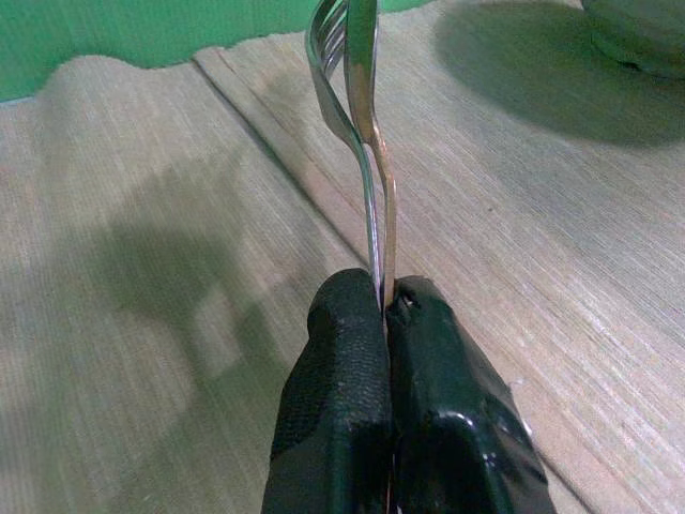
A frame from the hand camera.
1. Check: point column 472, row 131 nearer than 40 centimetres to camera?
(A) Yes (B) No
(A)
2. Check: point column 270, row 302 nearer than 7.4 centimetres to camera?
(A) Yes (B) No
(B)
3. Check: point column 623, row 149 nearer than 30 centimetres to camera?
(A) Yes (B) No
(A)
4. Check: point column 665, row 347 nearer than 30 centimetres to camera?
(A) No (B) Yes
(B)
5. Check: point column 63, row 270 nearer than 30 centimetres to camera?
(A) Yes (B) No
(A)
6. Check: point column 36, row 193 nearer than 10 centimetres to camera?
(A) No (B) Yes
(A)
